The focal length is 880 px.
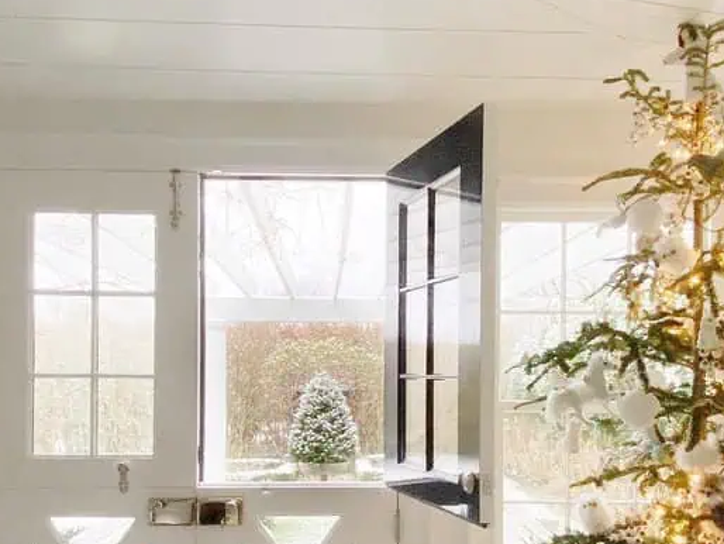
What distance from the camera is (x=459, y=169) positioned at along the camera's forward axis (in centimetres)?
234

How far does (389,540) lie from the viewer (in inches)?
115

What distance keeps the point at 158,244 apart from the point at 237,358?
1787 millimetres

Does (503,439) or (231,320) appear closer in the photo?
(503,439)

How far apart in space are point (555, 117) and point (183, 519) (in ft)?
6.01

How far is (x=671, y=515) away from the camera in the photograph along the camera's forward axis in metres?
1.85

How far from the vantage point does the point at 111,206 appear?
2960mm

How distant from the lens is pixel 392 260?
2.82 metres

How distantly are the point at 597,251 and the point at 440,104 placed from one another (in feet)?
2.39

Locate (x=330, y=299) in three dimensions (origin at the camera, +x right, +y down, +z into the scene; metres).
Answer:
(-0.17, 0.15, 4.59)

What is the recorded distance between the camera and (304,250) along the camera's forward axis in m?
4.71

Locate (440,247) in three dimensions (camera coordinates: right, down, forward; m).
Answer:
(0.22, -0.07, 2.51)

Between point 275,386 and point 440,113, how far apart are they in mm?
2052

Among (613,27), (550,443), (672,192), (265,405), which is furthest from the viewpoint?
(265,405)

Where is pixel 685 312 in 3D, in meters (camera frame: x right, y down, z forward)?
(0.70, 0.09, 1.91)

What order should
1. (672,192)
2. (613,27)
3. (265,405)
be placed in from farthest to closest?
(265,405), (613,27), (672,192)

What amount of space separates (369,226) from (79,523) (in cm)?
207

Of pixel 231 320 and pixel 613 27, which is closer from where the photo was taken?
pixel 613 27

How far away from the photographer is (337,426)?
11.2 ft

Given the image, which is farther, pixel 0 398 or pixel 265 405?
pixel 265 405

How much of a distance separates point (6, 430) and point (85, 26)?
132 cm

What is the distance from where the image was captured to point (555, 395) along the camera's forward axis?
6.06ft

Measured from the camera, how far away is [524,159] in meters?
2.98
